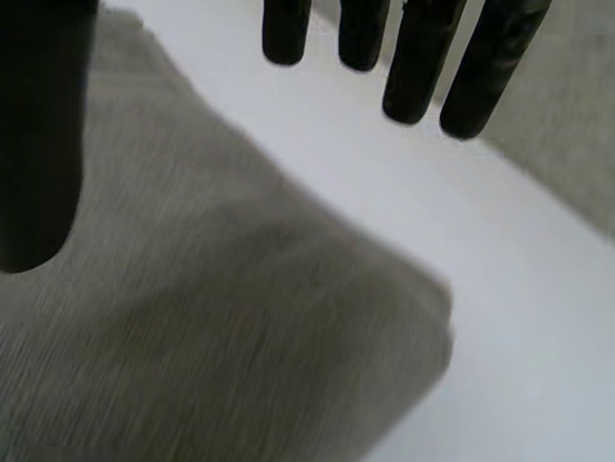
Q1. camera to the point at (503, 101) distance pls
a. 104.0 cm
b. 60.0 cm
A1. b.

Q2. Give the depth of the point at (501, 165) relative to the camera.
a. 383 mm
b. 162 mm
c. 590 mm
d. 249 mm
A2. c.

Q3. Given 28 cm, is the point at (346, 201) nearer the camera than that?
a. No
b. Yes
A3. a.

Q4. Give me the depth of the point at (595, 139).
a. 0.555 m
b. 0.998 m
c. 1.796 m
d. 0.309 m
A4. a.

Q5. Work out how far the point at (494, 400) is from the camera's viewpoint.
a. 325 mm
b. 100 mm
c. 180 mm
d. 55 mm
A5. a.

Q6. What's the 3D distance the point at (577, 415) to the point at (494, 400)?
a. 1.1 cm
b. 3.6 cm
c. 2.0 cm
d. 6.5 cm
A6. d.

